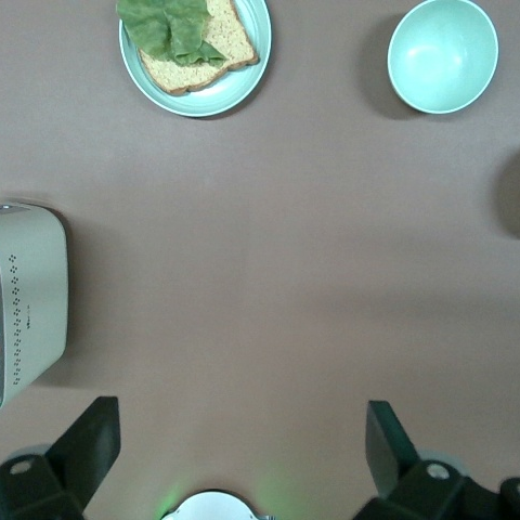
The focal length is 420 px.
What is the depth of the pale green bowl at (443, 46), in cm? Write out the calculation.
Physical span ≈ 13.2 cm
Edge pixels: (388, 56), (497, 56)
Span in pixels = 497 − 388 = 109 px
Depth = focal length × physical span / span in pixels = 420 × 13.2 / 109 = 50.9 cm
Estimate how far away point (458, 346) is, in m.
0.65
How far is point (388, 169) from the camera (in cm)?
59.6
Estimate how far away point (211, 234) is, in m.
0.62
